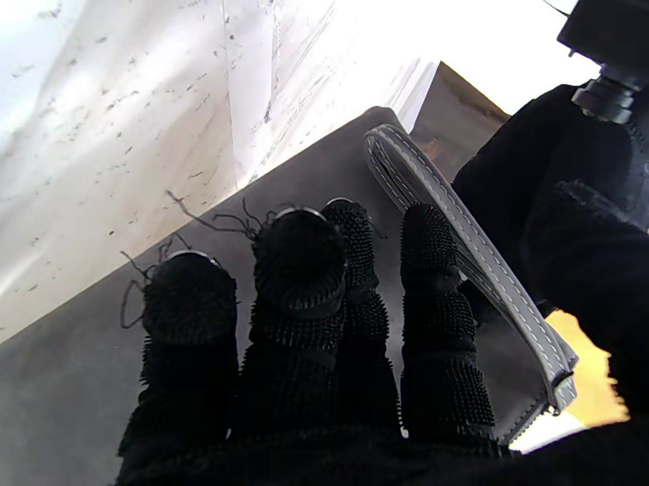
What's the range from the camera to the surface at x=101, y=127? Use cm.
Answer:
Around 16.8 centimeters
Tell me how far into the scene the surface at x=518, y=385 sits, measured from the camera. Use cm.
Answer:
Around 14.7 centimeters
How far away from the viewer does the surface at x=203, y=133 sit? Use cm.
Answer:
Around 23.0 centimeters
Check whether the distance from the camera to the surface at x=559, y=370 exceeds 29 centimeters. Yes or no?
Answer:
No
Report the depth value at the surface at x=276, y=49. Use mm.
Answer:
Around 247 millimeters
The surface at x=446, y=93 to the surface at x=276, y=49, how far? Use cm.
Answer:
Around 88.4 centimeters
